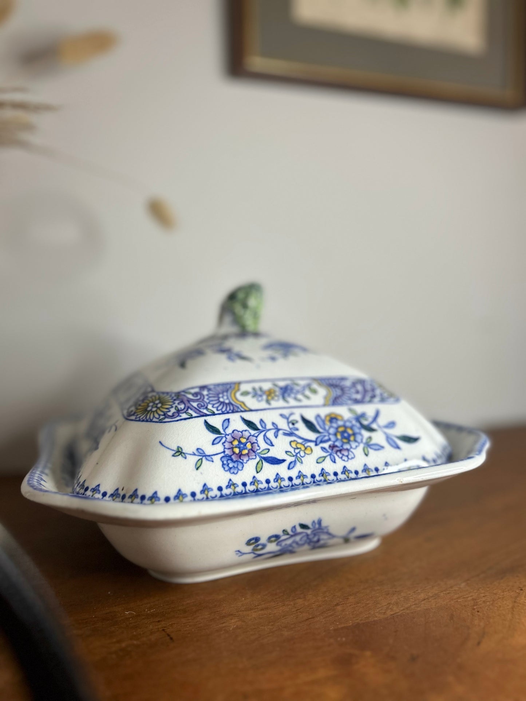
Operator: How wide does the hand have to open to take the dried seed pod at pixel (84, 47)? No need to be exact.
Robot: 0.02 metres
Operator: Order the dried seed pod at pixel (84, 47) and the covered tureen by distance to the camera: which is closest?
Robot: the covered tureen
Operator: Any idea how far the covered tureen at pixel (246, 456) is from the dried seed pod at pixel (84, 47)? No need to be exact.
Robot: 0.35 metres
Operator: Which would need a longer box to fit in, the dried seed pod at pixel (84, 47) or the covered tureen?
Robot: the covered tureen
